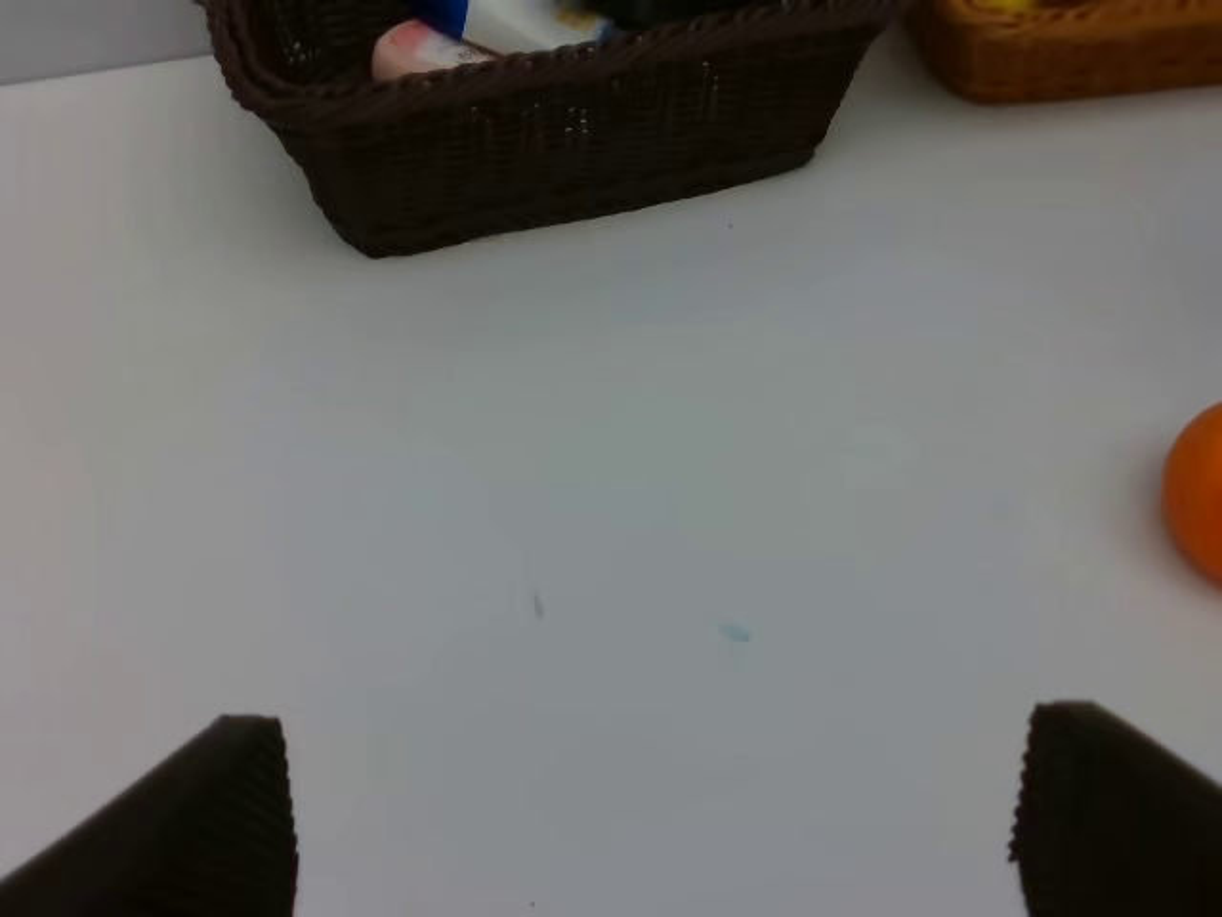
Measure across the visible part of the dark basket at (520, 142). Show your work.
Real size ~ 25.4 cm
Edge pixels: (272, 127), (827, 127)
Size in pixels = 827 - 272 = 555 px
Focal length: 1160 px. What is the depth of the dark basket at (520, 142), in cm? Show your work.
Distance = focal length * real size / size in pixels = 1160 * 25.4 / 555 = 53.1 cm
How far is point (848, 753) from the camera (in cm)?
39.7
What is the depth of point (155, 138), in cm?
58.2
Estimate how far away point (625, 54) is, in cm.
46.6
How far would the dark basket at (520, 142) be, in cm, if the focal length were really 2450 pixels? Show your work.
Distance = focal length * real size / size in pixels = 2450 * 25.4 / 555 = 112.1 cm
